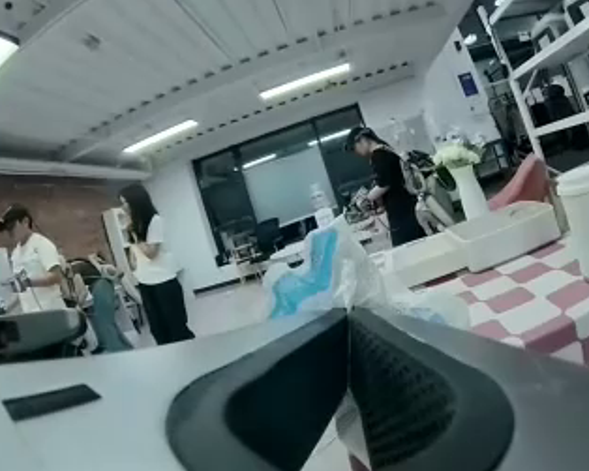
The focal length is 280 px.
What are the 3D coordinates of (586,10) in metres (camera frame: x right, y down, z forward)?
(1.518, -1.119, 0.677)

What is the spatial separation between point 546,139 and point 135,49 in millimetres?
6596

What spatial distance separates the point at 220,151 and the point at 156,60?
2620mm

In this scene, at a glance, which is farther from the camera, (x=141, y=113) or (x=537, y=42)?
(x=141, y=113)

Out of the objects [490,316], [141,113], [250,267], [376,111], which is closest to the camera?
[490,316]

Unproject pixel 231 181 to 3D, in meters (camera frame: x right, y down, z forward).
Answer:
(-1.190, -0.984, 5.255)

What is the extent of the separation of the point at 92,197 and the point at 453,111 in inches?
260.11

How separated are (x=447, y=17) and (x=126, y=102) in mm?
4452

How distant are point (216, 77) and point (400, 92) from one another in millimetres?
3178

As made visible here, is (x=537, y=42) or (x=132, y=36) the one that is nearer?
(x=537, y=42)

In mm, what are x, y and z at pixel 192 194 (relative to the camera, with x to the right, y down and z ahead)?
(-1978, -739, 5403)

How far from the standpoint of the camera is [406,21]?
8.749ft

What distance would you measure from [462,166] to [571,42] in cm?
110.8

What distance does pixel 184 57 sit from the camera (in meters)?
2.71

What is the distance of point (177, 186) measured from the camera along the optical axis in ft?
17.82

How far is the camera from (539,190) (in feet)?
4.45

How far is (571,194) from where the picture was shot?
0.32 m

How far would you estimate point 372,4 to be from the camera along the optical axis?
2415mm

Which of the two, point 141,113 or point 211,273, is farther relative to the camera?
point 211,273

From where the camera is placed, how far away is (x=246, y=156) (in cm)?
517.8

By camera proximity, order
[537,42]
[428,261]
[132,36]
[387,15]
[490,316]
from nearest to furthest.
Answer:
1. [490,316]
2. [428,261]
3. [537,42]
4. [132,36]
5. [387,15]

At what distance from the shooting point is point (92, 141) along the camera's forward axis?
3.81 meters

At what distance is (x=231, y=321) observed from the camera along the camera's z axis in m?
3.65
